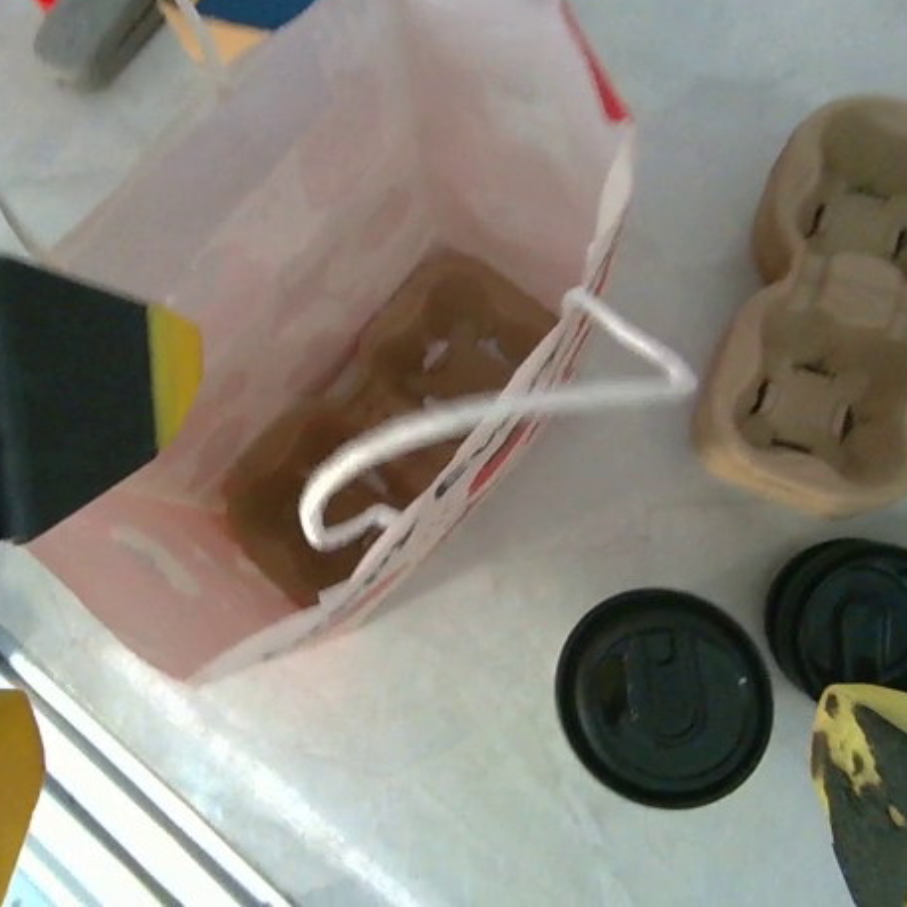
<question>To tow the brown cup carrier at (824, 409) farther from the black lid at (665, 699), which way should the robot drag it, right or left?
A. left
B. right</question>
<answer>B</answer>
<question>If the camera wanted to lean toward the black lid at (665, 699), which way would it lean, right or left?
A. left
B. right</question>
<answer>B</answer>
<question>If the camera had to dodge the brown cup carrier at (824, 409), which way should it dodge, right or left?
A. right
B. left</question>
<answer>B</answer>
